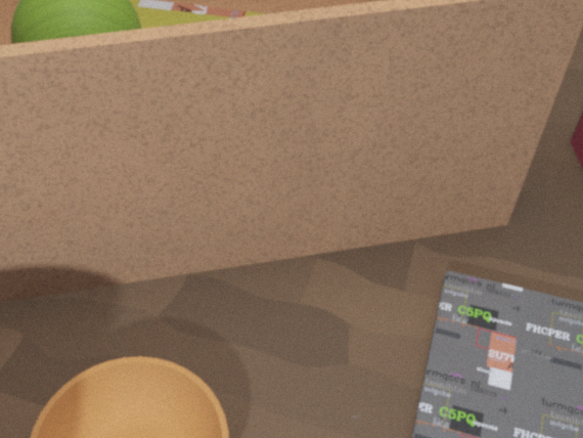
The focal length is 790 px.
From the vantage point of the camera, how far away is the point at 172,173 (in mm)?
394

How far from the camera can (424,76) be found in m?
0.380

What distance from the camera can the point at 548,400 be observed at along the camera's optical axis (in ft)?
1.331

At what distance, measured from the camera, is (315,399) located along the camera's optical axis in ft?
1.355

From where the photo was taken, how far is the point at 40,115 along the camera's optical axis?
348 mm

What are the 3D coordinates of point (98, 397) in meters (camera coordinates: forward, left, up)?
(0.394, 0.097, -0.090)

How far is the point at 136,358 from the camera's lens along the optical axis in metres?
0.394

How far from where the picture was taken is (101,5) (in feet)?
1.556

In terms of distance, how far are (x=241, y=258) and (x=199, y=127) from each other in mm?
110

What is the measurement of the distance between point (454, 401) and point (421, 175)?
0.122 meters

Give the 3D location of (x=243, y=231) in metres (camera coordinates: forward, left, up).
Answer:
(0.442, 0.027, -0.007)

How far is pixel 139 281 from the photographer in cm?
45.7

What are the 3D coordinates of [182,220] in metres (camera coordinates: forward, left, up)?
(0.424, 0.059, -0.001)

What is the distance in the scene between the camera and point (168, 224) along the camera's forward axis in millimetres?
424
